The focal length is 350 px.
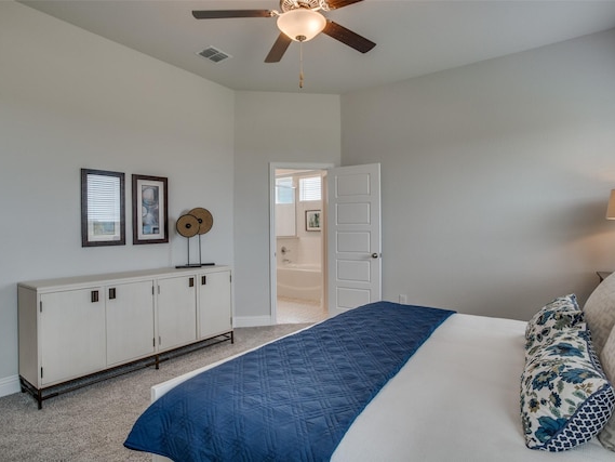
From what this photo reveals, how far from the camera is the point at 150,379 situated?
2.86m

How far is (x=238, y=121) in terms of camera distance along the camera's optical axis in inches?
177

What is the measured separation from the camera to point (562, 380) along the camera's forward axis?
1072 millimetres

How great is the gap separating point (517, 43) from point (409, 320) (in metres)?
2.95

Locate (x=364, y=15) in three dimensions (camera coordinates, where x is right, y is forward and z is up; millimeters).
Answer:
(459, 2861, 1734)

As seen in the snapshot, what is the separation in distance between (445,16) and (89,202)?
339 centimetres

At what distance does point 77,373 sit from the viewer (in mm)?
2571

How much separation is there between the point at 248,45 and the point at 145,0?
3.13ft

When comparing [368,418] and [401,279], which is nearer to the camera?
[368,418]

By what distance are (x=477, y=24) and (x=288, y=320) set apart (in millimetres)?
3806

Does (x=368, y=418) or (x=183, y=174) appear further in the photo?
(x=183, y=174)

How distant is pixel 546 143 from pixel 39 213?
14.9 ft

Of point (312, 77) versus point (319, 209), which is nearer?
point (312, 77)

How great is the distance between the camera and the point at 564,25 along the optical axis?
3.11 metres

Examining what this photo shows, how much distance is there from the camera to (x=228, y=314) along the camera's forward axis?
3.79 metres

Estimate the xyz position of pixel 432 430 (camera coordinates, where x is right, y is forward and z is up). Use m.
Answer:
(0.38, 1.08, -0.60)

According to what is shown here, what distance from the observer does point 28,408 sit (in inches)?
92.9

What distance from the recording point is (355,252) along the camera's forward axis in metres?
4.42

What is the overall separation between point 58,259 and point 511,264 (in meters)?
4.20

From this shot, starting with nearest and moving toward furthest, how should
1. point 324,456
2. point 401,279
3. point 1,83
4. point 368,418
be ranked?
1. point 324,456
2. point 368,418
3. point 1,83
4. point 401,279

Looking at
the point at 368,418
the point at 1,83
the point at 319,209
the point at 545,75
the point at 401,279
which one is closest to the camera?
the point at 368,418

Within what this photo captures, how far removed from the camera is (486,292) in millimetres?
3757

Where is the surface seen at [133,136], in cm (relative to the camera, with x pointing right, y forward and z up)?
(-171, 341, 92)
